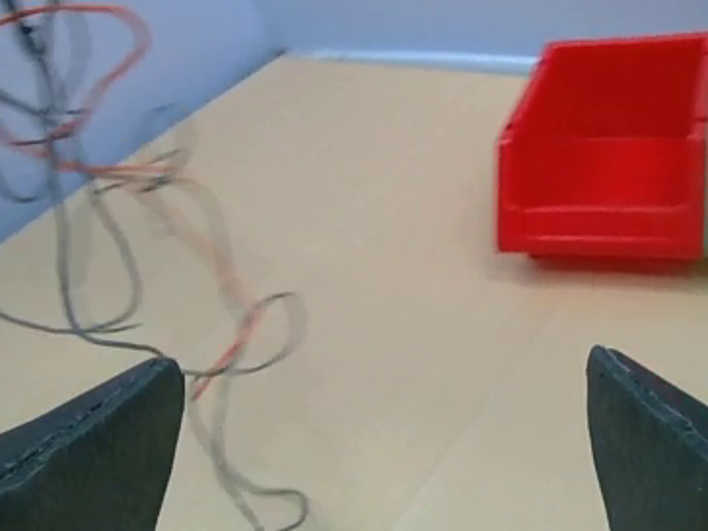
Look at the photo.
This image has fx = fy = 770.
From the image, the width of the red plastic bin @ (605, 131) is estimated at 11.7 centimetres.
